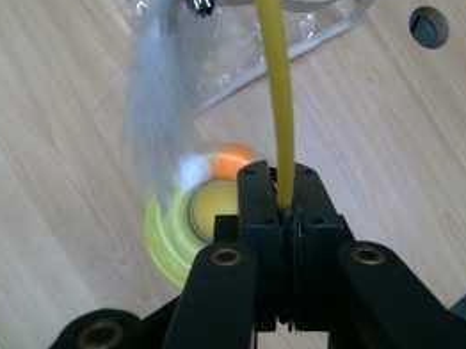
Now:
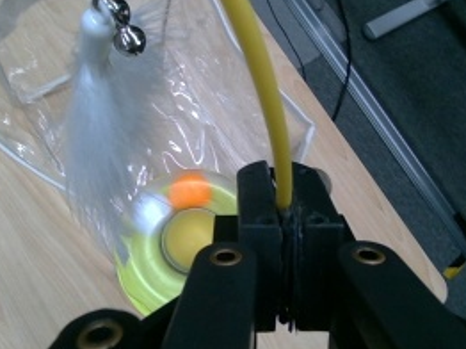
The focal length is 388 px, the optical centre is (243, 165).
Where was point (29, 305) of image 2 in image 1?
[84, 131]
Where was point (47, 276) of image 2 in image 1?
[104, 101]
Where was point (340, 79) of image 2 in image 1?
out of view
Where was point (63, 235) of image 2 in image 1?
[122, 56]
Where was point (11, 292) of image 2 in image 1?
[64, 115]
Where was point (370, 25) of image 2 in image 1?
out of view
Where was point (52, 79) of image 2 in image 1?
out of view
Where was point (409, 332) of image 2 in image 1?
on the gripper
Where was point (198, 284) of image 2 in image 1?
on the gripper
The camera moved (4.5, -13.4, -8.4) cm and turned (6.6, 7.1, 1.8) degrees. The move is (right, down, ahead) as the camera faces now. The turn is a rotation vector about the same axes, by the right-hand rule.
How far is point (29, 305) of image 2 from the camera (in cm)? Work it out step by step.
Same point in image 1: (84, 131)
Lens distortion: small
With the camera's turn undone = (84, 131) rotated by (-6.6, -7.1, -1.8) degrees = (25, 181)
Shift in y = 181 - 305 = -124 px
Pixels from centre = 181 - 165 = 16 px
Depth = (focal length × move down - pixels from centre × move ahead) / shift = (388 × (-13.4) - 16 × (-8.4)) / (-124) = (-5199.2 - (-134.4)) / (-124) = -5064.8 / (-124) = 40.8 cm
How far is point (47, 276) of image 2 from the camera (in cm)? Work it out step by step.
Same point in image 1: (104, 101)
Lens distortion: small
With the camera's turn undone = (104, 101) rotated by (-6.6, -7.1, -1.8) degrees = (48, 149)
Shift in y = 149 - 276 = -127 px
Pixels from centre = 149 - 165 = -16 px
Depth = (focal length × move down - pixels from centre × move ahead) / shift = (388 × (-13.4) - (-16) × (-8.4)) / (-127) = (-5199.2 - 134.4) / (-127) = -5333.6 / (-127) = 42.0 cm
